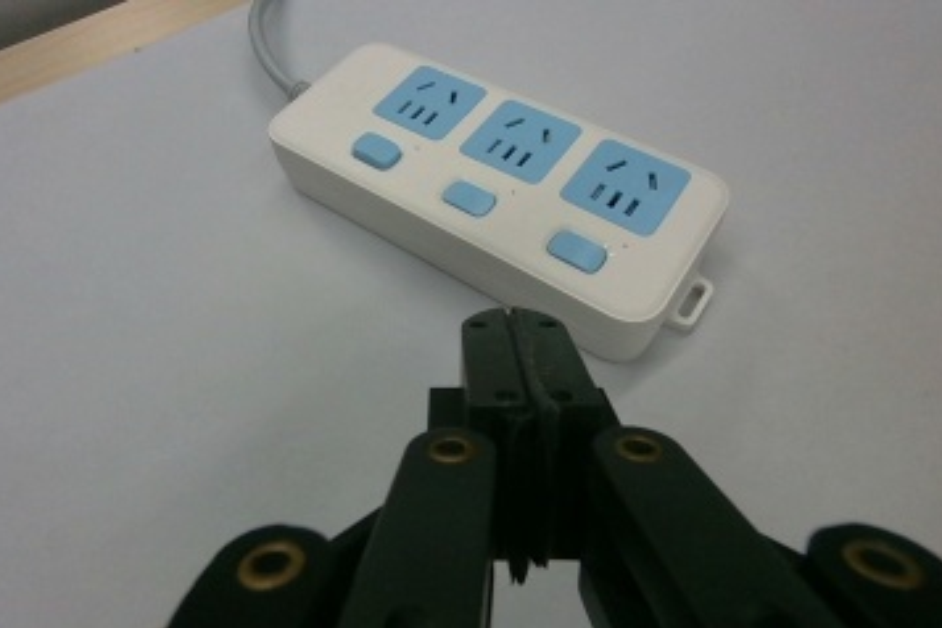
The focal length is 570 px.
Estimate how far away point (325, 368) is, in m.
0.20
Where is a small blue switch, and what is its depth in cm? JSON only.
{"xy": [378, 151], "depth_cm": 20.9}
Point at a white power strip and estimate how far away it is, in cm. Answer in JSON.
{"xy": [568, 217], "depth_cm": 19.0}
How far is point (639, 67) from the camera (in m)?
0.27
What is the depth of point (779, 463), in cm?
17.2
